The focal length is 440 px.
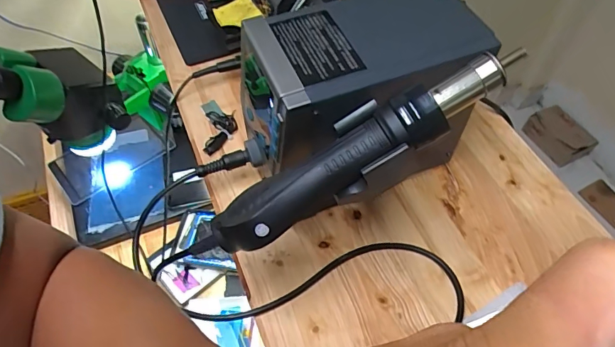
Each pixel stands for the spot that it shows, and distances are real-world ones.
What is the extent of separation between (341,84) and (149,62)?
18.71 inches

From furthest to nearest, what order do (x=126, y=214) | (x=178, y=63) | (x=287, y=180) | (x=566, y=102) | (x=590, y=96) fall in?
1. (x=590, y=96)
2. (x=566, y=102)
3. (x=126, y=214)
4. (x=178, y=63)
5. (x=287, y=180)

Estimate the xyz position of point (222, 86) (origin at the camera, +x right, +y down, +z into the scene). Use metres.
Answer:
(-0.104, -0.107, 0.536)

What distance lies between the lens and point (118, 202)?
73.0 centimetres

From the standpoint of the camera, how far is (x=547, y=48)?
160.1 centimetres

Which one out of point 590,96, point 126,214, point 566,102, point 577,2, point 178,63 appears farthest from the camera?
point 590,96

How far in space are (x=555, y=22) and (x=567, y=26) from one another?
63 mm

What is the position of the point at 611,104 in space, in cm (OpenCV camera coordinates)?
(126.2, -28.7, 181.0)

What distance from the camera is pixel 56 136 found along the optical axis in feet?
1.973

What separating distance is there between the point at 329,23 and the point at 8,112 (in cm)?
41.0

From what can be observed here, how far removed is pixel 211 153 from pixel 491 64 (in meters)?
0.294

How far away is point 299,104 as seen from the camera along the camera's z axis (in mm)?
300

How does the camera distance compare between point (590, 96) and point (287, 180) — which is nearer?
point (287, 180)

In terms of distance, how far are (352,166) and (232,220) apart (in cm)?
9.4

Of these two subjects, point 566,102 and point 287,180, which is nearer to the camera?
point 287,180

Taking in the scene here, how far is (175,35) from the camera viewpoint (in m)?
0.614

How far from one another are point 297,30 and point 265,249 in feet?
0.642

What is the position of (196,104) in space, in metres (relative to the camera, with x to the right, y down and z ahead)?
(-0.131, -0.082, 0.516)

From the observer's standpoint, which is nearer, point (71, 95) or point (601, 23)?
point (71, 95)

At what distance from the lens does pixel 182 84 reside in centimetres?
51.9

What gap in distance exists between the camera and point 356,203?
43.3cm

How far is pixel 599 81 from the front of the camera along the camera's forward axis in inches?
68.35

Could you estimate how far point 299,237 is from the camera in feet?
1.376
